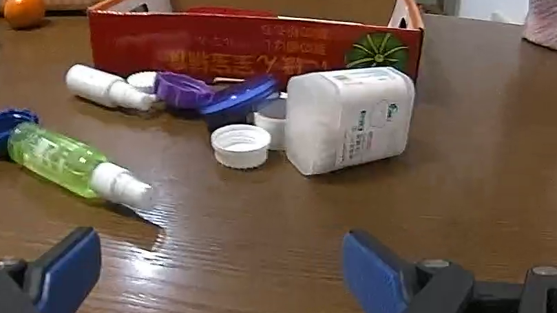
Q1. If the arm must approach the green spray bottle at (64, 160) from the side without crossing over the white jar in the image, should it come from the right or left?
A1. Left

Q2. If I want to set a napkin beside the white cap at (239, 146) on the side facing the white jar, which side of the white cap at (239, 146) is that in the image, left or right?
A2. Right

